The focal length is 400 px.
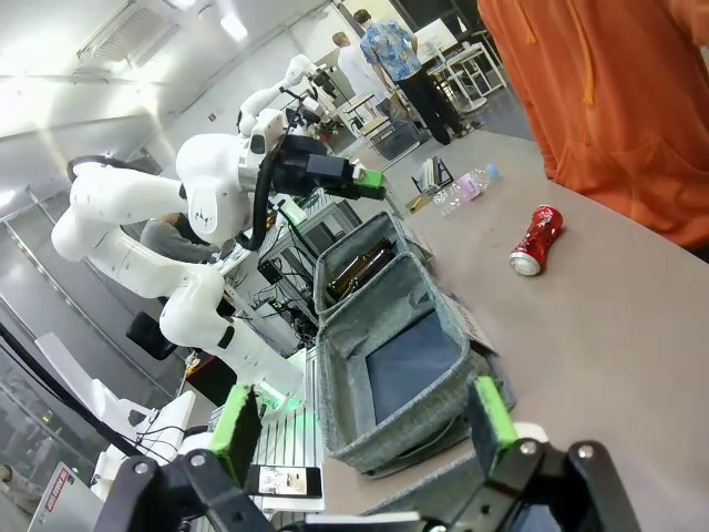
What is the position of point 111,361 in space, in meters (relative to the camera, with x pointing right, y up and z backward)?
(-2.429, -0.844, -3.402)

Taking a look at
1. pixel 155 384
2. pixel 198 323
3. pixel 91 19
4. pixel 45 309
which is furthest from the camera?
pixel 155 384

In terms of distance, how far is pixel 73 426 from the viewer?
2.633m

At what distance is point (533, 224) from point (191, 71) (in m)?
4.642

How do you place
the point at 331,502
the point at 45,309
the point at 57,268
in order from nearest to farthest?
the point at 331,502 < the point at 45,309 < the point at 57,268

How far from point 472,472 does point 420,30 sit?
17.458 feet

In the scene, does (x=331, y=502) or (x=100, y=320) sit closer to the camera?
(x=331, y=502)

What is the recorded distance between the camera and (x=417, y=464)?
17.99 inches

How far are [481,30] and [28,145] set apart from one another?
17.229 feet

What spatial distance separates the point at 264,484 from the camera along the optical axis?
0.669 metres

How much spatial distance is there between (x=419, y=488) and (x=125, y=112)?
4.692m

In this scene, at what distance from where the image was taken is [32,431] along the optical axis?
2.216 m

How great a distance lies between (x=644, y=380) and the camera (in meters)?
0.336

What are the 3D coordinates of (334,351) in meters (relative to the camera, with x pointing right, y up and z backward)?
(-0.037, -0.128, -0.672)

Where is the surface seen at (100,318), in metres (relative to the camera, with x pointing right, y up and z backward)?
(-2.608, -0.426, -3.494)

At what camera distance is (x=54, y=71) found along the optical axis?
6.563ft

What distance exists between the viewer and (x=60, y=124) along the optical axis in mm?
2758

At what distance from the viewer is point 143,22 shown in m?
2.238

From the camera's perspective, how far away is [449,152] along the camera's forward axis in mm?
3900

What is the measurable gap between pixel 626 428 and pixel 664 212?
42.3cm

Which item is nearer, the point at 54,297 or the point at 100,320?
the point at 54,297

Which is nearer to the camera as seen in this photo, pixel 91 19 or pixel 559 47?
pixel 559 47

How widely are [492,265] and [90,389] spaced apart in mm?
1224
